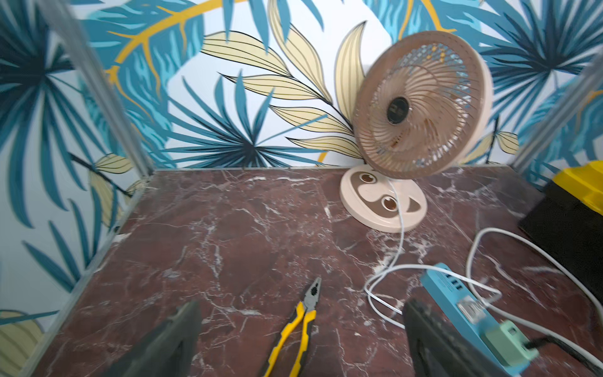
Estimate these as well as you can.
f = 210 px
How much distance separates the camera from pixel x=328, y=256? 43.9 centimetres.
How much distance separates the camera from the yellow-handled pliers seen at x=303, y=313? 34.8 centimetres.
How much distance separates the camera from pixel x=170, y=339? 7.4 centimetres.
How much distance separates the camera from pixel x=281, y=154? 63.6 centimetres.
